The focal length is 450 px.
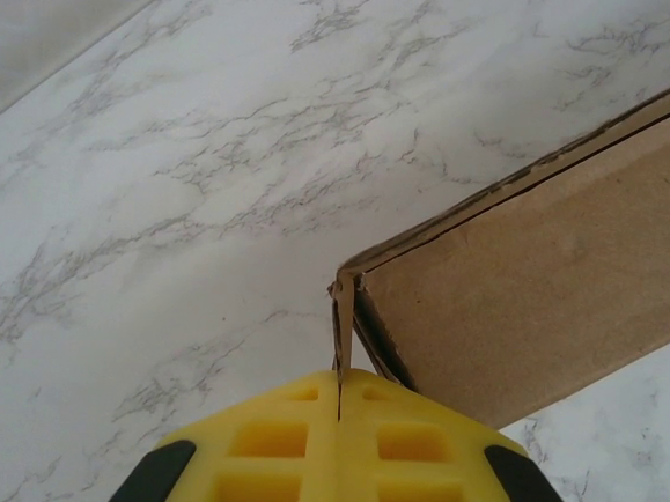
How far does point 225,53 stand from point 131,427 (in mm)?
310

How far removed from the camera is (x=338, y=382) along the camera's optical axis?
0.083m

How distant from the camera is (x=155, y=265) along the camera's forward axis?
1.085 ft

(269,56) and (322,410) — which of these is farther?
(269,56)

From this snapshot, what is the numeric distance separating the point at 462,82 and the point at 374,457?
0.323 m

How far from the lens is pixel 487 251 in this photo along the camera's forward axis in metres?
0.114

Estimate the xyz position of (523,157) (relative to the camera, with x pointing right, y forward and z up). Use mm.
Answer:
(125, 300, 62)

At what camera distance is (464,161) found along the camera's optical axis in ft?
1.012

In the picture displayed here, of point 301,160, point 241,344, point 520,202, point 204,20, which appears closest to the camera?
point 520,202

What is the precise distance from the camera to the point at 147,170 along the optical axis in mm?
367

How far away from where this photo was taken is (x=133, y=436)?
0.936 feet

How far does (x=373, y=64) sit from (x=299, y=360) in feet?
0.771

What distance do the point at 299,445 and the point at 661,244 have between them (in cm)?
11.3

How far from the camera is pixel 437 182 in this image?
30.7 cm

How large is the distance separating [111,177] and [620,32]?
40.3 cm

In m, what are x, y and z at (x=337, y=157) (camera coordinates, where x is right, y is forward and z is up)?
(0.002, 0.332, 0.068)

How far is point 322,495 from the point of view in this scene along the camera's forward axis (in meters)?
0.053

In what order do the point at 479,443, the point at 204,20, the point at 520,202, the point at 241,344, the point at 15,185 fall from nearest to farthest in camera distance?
1. the point at 479,443
2. the point at 520,202
3. the point at 241,344
4. the point at 15,185
5. the point at 204,20

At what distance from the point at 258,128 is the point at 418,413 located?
319 millimetres

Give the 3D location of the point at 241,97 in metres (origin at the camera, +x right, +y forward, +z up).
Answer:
(-0.077, 0.375, 0.127)

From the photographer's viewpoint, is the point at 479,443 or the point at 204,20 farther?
the point at 204,20

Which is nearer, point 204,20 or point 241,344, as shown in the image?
point 241,344

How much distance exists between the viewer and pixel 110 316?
0.322 metres
